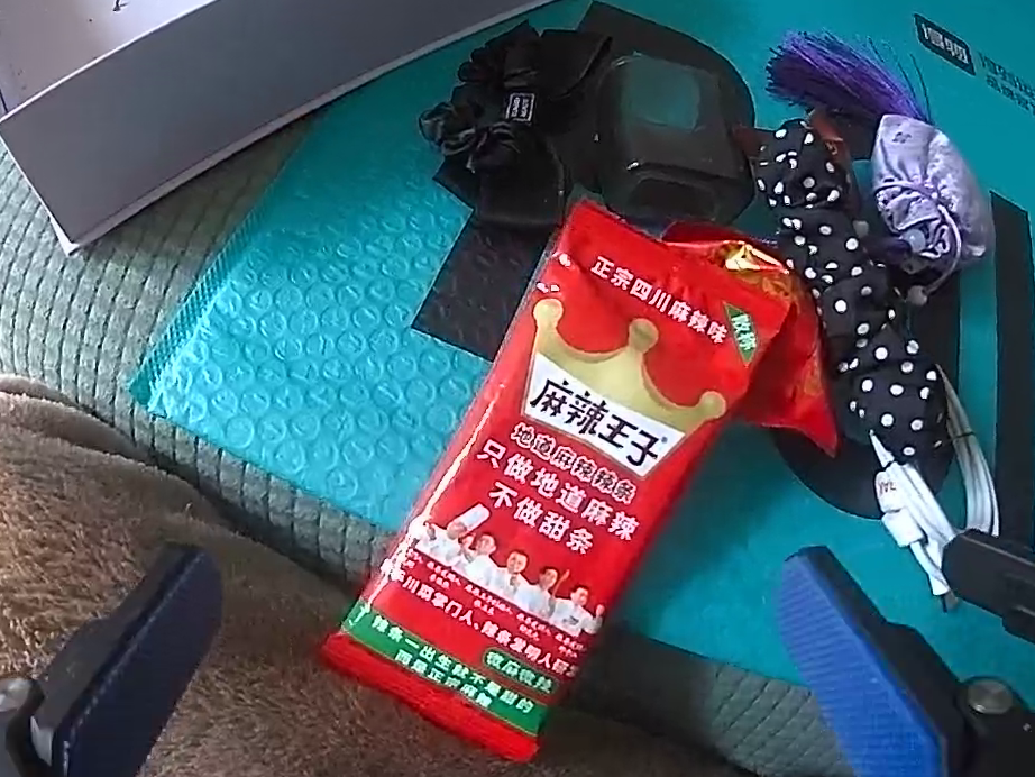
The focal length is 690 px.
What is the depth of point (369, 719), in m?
0.19
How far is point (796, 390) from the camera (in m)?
0.22
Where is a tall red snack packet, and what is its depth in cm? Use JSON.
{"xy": [632, 350], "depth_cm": 21.4}
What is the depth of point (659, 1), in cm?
36.1
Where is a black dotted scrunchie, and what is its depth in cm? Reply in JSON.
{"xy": [888, 381], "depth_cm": 21.6}
